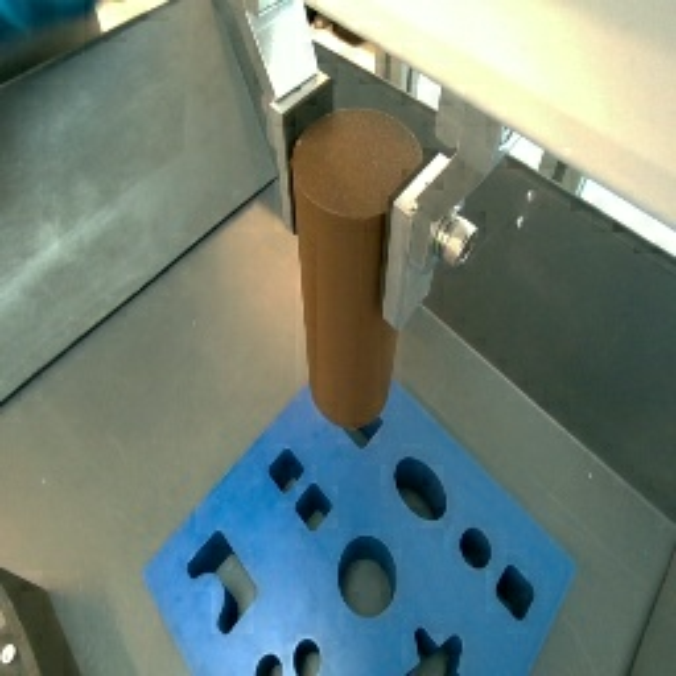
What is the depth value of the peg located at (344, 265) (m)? 0.123 meters
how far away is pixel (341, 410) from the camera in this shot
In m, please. 0.176 meters
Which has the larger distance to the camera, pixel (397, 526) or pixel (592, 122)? Pixel (397, 526)
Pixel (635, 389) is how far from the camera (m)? 0.325 meters
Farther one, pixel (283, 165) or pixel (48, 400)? Pixel (48, 400)
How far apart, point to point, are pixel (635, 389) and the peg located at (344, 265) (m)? 0.316 meters
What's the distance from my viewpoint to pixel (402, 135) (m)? 0.127 meters
